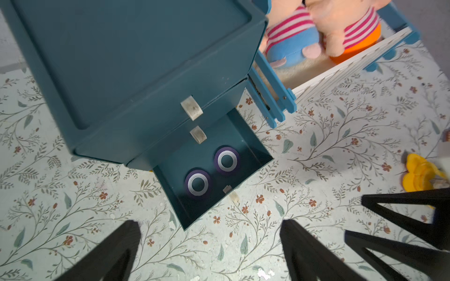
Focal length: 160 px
**Question:** What do the fingertips have to move, sideways, up/down and forward/back, to reach the drawer at (224, 103)?
a: 0.014 m right; 0.028 m down; 0.164 m forward
b: 0.014 m right; 0.028 m up; 0.164 m forward
**Answer:** b

**Question:** How far off is the purple-rimmed tape roll at (227, 150) from the hand's fingertips?
a: 0.235 m
b: 0.068 m
c: 0.126 m
**Answer:** a

